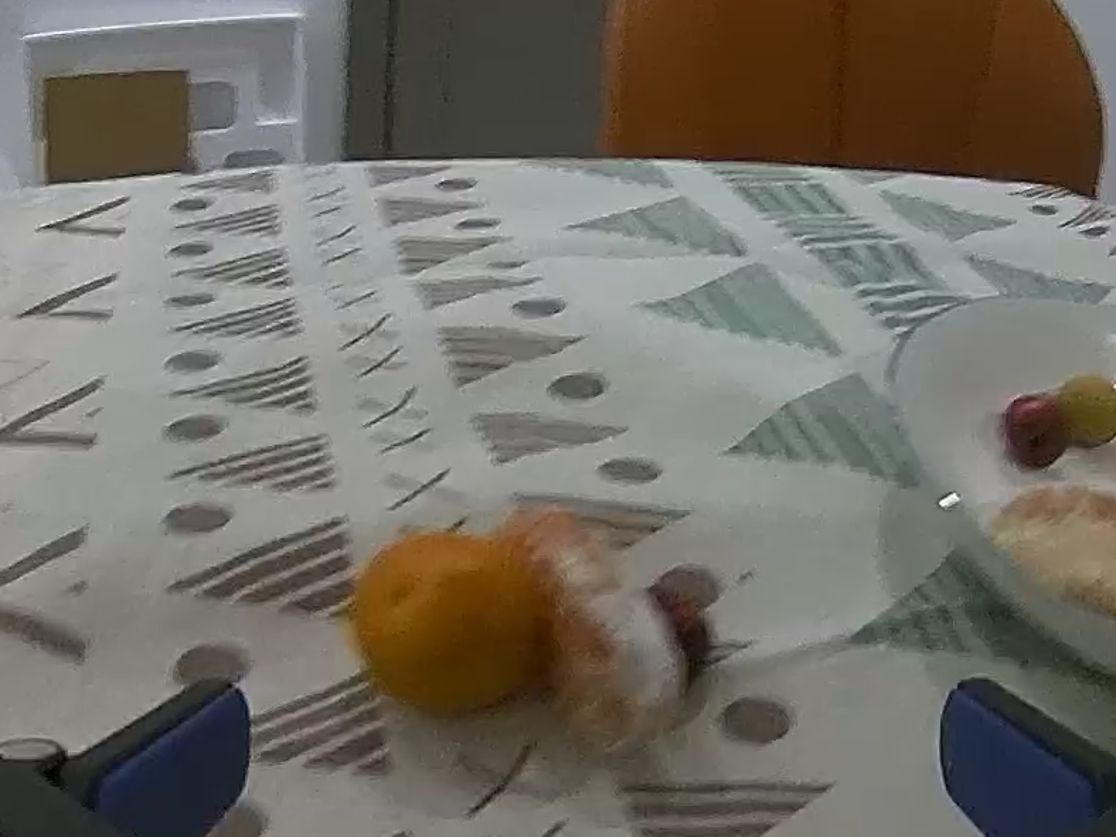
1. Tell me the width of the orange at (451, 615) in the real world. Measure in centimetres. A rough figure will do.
4 cm.
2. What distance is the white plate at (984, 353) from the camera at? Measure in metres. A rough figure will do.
0.34 m.
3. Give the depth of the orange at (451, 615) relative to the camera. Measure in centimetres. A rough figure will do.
22 cm.
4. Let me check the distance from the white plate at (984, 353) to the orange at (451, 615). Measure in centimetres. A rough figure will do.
22 cm.
